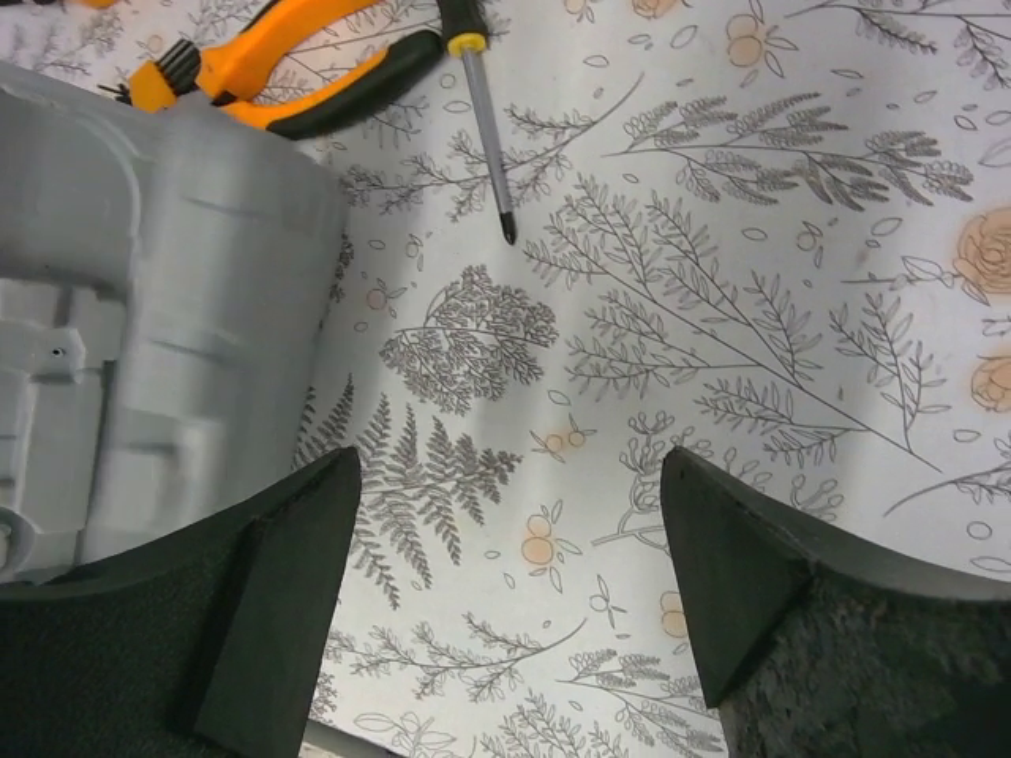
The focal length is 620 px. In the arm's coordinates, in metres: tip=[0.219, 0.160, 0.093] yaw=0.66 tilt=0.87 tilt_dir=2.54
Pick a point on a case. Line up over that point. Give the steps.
Case: at (190, 300)
Spot straight below the gripper: (590, 423)
Error right in the picture ≈ -0.110 m
Error up in the picture ≈ 0.043 m
Picture right, in the arm's axes = (cos(yaw), sin(yaw)) = (cos(0.66), sin(0.66)) = (0.790, 0.613)
Picture up, in the arm's axes = (-sin(yaw), cos(yaw)) = (-0.613, 0.790)
Move = error right · picture right + error up · picture up = -0.110 · (0.790, 0.613) + 0.043 · (-0.613, 0.790) = (-0.113, -0.033) m
Target = tip + move = (0.219, 0.160) + (-0.113, -0.033) = (0.106, 0.127) m
Distance to move = √((-0.113)² + (-0.033)²) = 0.118 m
Already lined up (within 0.02 m)? 0.118 ≥ 0.02, so no
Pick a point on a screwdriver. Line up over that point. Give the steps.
Screwdriver: at (482, 127)
Spot straight below the gripper: (590, 423)
Error right in the picture ≈ -0.041 m
Error up in the picture ≈ 0.112 m
Picture right, in the arm's axes = (cos(yaw), sin(yaw)) = (cos(0.66), sin(0.66)) = (0.790, 0.613)
Picture up, in the arm's axes = (-sin(yaw), cos(yaw)) = (-0.613, 0.790)
Move = error right · picture right + error up · picture up = -0.041 · (0.790, 0.613) + 0.112 · (-0.613, 0.790) = (-0.101, 0.063) m
Target = tip + move = (0.219, 0.160) + (-0.101, 0.063) = (0.118, 0.223) m
Distance to move = √((-0.101)² + 0.063²) = 0.119 m
Already lined up (within 0.02 m)? 0.119 ≥ 0.02, so no
